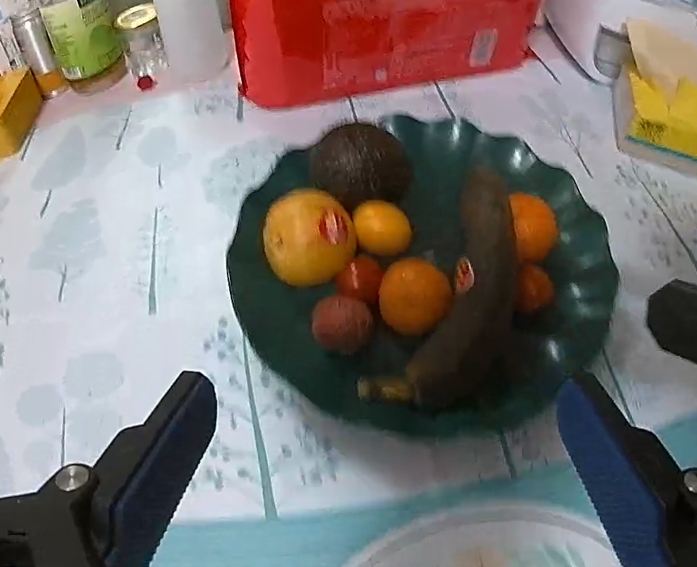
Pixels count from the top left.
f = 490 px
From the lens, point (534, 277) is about 27 cm away.
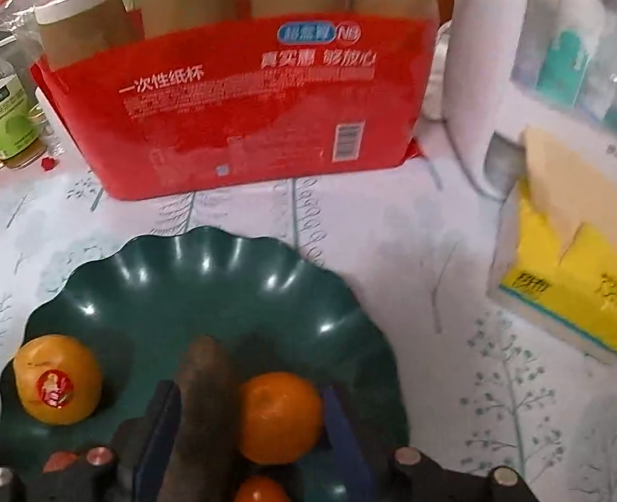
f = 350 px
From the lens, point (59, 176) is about 31 cm away.
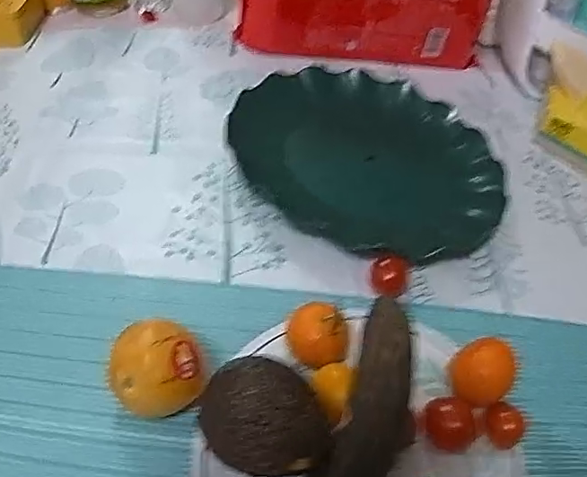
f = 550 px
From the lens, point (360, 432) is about 25 cm away.
